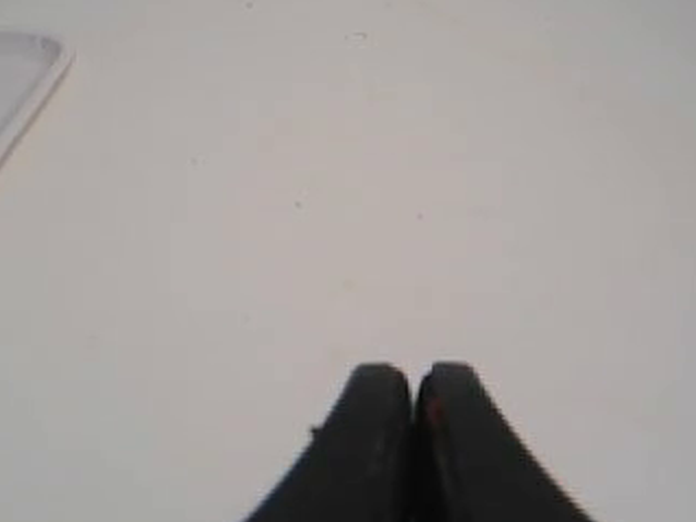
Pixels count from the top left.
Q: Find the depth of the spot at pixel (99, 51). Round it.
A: Roughly 23 in.
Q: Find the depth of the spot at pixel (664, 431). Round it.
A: Roughly 14 in.
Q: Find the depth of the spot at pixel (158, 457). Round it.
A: Roughly 14 in.
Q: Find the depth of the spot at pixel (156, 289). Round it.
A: Roughly 17 in.
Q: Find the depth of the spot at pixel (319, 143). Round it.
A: Roughly 20 in.
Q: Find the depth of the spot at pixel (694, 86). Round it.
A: Roughly 22 in.
